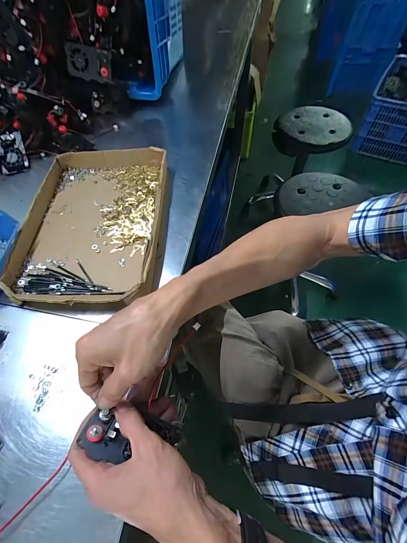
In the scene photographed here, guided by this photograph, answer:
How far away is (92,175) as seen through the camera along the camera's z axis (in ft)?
1.75

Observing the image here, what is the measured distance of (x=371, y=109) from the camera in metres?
1.65

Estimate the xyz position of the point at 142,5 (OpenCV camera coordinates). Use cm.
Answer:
(-13.1, -53.6, 58.5)

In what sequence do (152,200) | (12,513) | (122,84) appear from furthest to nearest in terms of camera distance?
(122,84) → (152,200) → (12,513)

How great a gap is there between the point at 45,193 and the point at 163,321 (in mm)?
422

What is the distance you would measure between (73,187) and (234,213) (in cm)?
117.9

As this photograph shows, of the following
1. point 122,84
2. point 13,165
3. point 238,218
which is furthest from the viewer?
point 238,218

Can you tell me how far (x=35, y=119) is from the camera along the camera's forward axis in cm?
56.5

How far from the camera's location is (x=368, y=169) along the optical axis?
5.806 feet

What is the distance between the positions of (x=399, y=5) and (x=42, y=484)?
263.9cm

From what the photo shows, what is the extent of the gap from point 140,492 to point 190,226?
1.198 ft

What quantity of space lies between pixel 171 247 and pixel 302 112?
3.915 ft

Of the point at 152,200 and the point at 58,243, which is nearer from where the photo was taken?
the point at 58,243

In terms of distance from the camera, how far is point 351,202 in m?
0.92

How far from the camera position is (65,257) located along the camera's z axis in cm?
40.6

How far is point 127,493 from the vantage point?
18.4 centimetres

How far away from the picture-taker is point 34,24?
1.872 ft

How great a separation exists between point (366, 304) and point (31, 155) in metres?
1.42

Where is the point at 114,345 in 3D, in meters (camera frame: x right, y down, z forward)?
(-0.078, 0.066, 0.211)

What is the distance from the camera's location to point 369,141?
5.742 ft

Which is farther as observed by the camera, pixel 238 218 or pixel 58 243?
pixel 238 218

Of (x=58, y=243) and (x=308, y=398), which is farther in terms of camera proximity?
(x=58, y=243)

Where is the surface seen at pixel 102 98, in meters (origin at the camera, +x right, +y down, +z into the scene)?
(-0.256, -0.420, 0.674)
